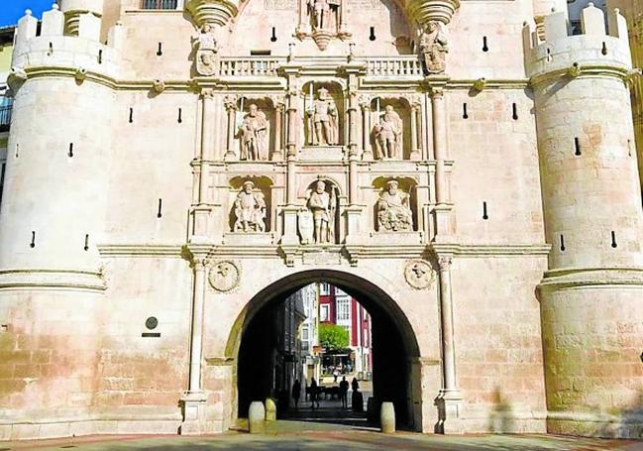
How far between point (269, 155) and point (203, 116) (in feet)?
8.21

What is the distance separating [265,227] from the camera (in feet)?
67.6

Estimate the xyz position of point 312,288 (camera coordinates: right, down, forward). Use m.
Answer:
(-0.99, 7.02, 71.31)

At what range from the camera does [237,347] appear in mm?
20609

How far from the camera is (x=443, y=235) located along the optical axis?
19.9 metres

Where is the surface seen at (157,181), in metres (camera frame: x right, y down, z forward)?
(-5.30, -1.41, 20.77)

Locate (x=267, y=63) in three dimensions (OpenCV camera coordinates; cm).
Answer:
(-184, -544, 2170)

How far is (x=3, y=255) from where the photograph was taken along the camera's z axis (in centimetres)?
1948

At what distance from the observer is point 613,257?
1912cm

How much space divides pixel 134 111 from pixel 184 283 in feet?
20.0

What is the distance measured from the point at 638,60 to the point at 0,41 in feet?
91.4

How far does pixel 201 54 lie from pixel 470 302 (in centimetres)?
1179

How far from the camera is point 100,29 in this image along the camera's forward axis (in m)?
22.8

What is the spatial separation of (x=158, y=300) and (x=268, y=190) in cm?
493

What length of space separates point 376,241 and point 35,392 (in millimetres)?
10844

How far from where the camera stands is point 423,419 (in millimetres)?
19031

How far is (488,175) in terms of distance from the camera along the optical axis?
816 inches

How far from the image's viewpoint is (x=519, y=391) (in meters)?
19.2
